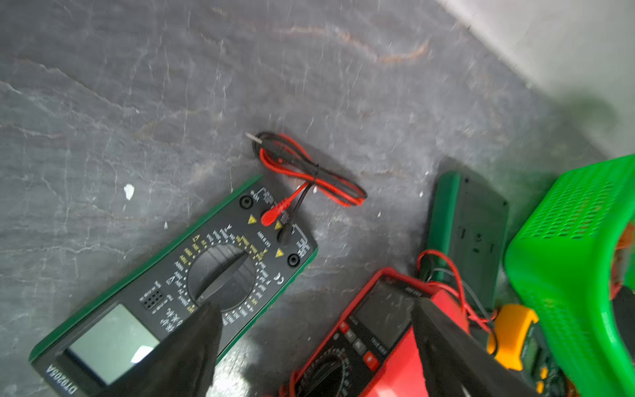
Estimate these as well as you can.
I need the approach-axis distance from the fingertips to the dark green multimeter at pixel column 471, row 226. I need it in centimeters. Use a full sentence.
The axial distance from the jaws to the dark green multimeter at pixel column 471, row 226 is 12.4 cm.
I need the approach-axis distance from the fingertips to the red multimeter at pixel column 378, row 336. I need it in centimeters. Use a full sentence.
The axial distance from the jaws to the red multimeter at pixel column 378, row 336 is 3.5 cm.
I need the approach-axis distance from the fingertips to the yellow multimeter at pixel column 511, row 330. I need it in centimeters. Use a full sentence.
The axial distance from the jaws to the yellow multimeter at pixel column 511, row 330 is 8.7 cm.
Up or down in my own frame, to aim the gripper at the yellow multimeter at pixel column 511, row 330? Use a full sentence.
To aim directly at the yellow multimeter at pixel column 511, row 330, the end effector must shift, in its own frame, down.
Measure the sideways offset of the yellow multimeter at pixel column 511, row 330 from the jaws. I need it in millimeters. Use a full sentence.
The left/right gap between the gripper fingers and the yellow multimeter at pixel column 511, row 330 measures 210 mm to the right.
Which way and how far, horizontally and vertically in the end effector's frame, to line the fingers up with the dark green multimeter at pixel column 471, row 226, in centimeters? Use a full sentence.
In the gripper's own frame, pointing the fingers straight at the dark green multimeter at pixel column 471, row 226 calls for a shift of 15.7 cm to the right and 4.5 cm down.
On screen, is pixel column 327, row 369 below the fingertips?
Yes.
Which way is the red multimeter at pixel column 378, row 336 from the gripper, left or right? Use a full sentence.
The lateral correction needed for the red multimeter at pixel column 378, row 336 is to the right.
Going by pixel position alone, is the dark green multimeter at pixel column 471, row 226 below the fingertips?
No.
